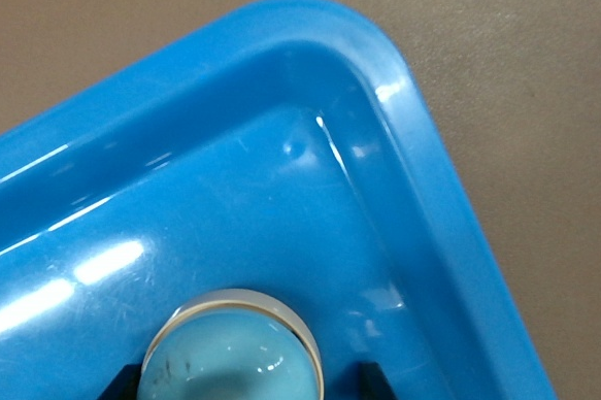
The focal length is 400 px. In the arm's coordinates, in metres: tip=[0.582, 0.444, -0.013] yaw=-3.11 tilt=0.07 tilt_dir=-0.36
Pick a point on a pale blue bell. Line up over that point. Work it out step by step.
Pale blue bell: pixel (232, 392)
Where the gripper would land: (251, 373)
Gap right in the image ≈ 0.001 m
Gap up in the image ≈ 0.016 m (measured parallel to the ground, though from here the point appears below the landing spot)
Image right, in the arm's axes = (cos(yaw), sin(yaw)) = (cos(-3.11), sin(-3.11)) = (-1.000, -0.032)
Image up, in the arm's axes = (-sin(yaw), cos(yaw)) = (0.032, -1.000)
Move = gap right × image right + gap up × image up = 0.001 × (-1.000, -0.032) + 0.016 × (0.032, -1.000) = (0.000, -0.016) m
Goal = tip + move = (0.582, 0.444) + (0.000, -0.016) = (0.582, 0.428) m
Distance to move = √(0.000² + (-0.016)²) = 0.016 m
Lined up before moving (within 0.02 m)? 0.016 < 0.02, so yes
